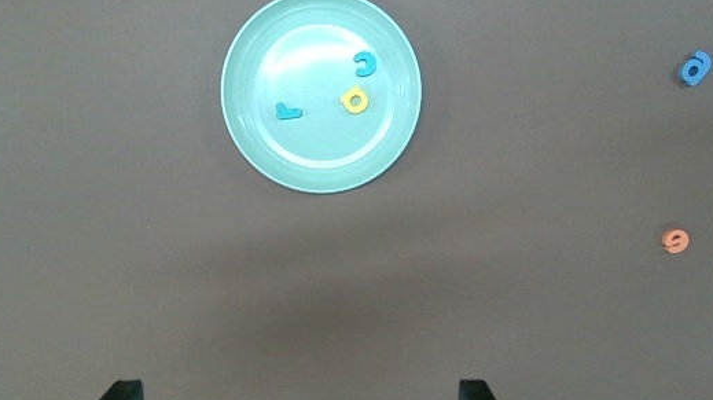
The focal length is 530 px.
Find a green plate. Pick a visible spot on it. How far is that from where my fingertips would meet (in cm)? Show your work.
Where the fingertips would meet: pixel (303, 391), depth ≈ 16.4 cm
Green plate: pixel (322, 74), depth ≈ 54.0 cm
Ahead = object depth - fingertip depth = 54.0 - 16.4 = 37.6 cm
Right of the fingertips ≈ -0.4 cm
Down from the fingertips ≈ -17.9 cm
Total distance = √(ahead² + right² + down²) = √(37.6² + (-0.4)² + (-17.9)²) = 41.6 cm
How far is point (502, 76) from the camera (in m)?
0.550
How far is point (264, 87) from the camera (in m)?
0.539
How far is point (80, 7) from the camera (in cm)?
53.0
